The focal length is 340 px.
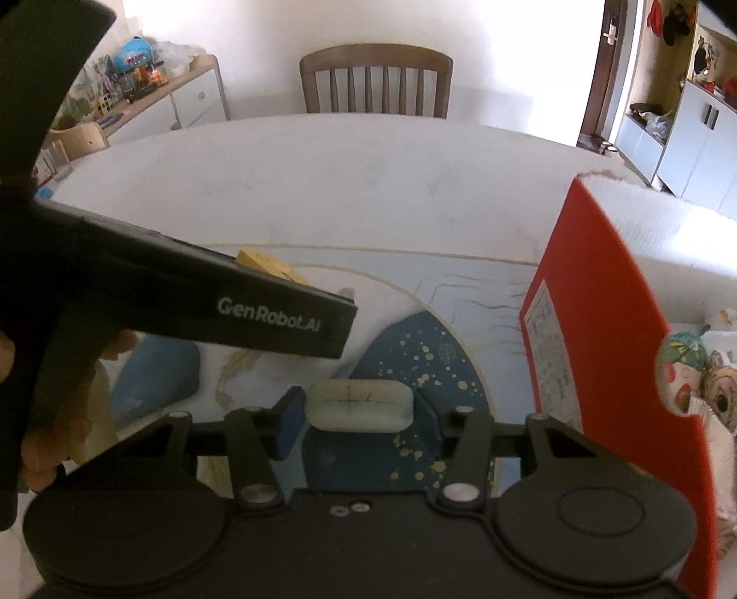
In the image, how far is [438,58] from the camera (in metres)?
0.766

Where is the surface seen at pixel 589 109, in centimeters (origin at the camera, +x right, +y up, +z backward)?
(190.6, 171.8, -200.8)

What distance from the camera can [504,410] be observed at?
0.178 metres

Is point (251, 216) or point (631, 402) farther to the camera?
point (251, 216)

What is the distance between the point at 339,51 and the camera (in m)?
0.787

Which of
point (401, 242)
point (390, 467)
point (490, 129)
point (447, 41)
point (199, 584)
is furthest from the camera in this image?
point (447, 41)

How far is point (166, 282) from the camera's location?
6.7 cm

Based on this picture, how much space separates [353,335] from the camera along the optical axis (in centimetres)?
21.3

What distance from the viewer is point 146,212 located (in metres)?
0.322

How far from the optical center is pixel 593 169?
1.161 ft

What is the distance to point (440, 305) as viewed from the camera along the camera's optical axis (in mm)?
225

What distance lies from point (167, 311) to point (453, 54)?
1161 millimetres

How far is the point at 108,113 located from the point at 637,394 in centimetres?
112.6

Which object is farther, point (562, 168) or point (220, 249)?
point (562, 168)

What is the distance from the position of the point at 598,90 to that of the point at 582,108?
1883mm

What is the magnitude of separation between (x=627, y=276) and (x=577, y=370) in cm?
5.3

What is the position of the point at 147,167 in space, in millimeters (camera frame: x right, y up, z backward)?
(-317, 219, -401)

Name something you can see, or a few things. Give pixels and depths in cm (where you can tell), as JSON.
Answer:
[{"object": "yellow box", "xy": [258, 262]}, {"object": "pale whitish bar", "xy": [359, 406], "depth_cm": 13.4}, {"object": "low sideboard", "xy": [152, 96], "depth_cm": 66.2}]
